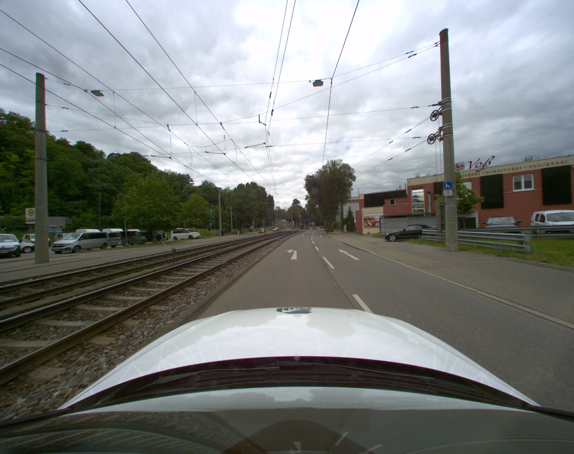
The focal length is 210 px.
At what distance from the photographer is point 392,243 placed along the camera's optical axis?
16451 millimetres

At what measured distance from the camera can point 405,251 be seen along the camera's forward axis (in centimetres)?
1158

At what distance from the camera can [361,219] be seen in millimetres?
37032

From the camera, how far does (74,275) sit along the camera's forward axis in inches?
290

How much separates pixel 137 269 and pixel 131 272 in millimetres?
498

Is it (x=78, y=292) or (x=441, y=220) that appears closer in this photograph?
(x=78, y=292)

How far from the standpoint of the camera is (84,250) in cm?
2154

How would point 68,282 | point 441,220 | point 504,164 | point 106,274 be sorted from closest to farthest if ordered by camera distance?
point 68,282 < point 106,274 < point 441,220 < point 504,164

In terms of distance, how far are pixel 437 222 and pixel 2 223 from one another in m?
59.4

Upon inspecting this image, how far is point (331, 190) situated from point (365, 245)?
2740 cm

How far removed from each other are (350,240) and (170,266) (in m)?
18.1

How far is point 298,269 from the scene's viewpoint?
7.58 meters

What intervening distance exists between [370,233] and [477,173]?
45.3ft

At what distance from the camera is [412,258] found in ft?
31.7

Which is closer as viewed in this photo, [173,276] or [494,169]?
[173,276]

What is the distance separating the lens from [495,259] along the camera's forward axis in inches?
315

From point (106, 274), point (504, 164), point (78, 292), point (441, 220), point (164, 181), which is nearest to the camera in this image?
point (78, 292)

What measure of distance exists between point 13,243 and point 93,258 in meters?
9.90

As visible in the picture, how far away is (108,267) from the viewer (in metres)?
8.71

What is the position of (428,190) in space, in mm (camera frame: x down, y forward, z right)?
(-4117, 25762, 16491)

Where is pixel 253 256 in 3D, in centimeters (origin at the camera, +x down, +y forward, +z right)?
(155, 1114, -197)

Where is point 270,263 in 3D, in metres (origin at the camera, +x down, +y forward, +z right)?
(1.55, 9.06, -0.85)

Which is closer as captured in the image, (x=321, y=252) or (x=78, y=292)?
(x=78, y=292)
